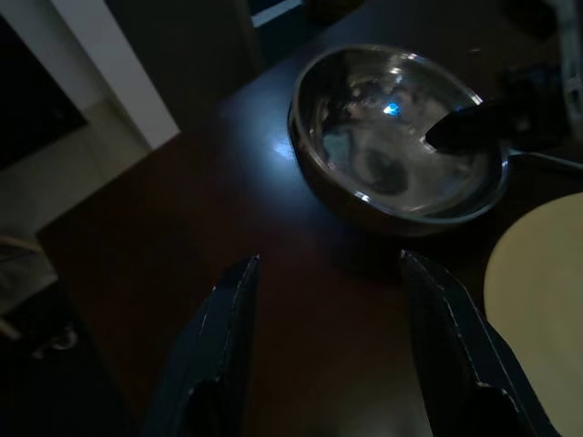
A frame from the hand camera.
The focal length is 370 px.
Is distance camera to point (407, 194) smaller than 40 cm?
yes
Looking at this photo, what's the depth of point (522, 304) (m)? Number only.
0.250
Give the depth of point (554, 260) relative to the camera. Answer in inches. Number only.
10.4
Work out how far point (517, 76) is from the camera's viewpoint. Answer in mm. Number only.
244
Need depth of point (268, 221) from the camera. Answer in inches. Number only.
13.3
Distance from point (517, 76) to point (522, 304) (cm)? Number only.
15.2
